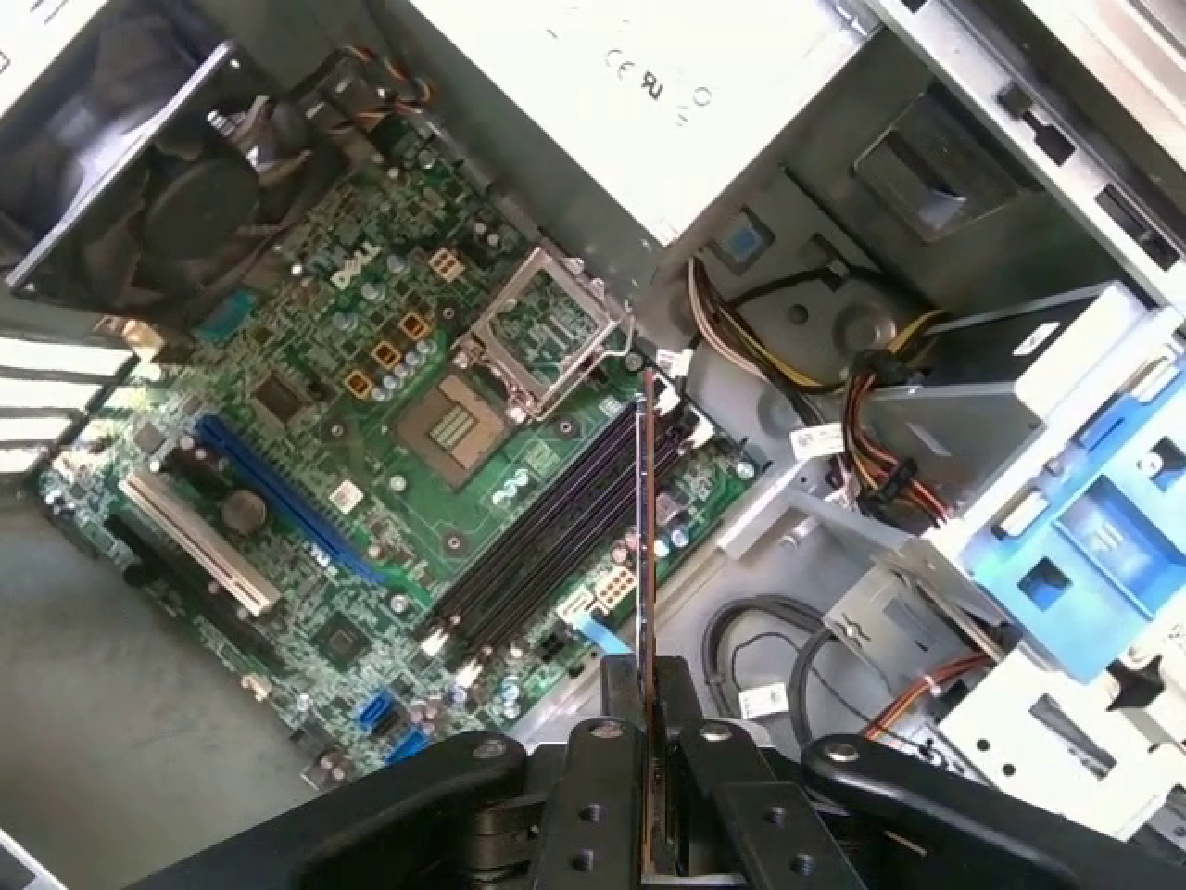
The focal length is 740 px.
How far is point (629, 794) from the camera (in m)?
0.096
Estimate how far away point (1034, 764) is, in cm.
20.0
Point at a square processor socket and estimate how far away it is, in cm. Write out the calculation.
Pixel: (451, 425)
Opposite edges: (419, 397), (486, 458)
Apparent size = sqrt((486 - 419)^2 + (458 - 397)^2) = 91 px
Physical size ≈ 4.2 cm
Distance = focal length * physical size / apparent size = 740 * 4.2 / 91 = 34.2 cm
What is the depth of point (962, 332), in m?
0.267
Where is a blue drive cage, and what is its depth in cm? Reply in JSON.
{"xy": [1085, 579], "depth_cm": 18.8}
